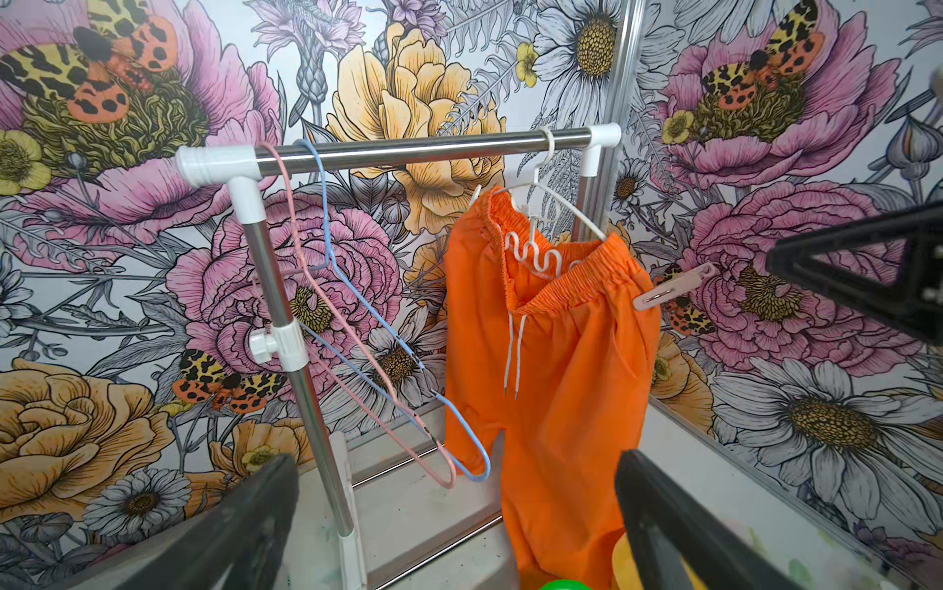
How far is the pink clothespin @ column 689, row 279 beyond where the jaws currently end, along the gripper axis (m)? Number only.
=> 0.206
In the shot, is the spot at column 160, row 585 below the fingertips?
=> yes
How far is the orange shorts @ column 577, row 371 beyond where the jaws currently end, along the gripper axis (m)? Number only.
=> 0.240
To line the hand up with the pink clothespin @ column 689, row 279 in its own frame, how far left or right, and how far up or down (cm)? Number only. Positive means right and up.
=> [20.6, -4.2]
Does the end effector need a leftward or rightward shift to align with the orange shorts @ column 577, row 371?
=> right
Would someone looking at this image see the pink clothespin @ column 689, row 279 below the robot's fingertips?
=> no
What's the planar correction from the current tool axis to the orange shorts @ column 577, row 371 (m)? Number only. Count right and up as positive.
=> [0.136, -0.171]
